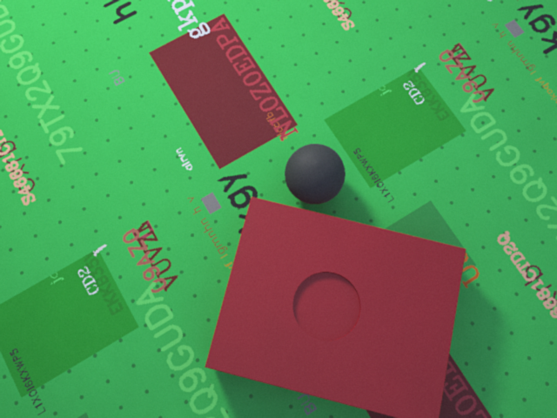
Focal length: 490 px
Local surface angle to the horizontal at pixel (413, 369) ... 0 degrees
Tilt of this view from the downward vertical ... 14 degrees
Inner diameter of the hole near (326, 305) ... 0.054 meters
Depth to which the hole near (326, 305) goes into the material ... 0.004 meters
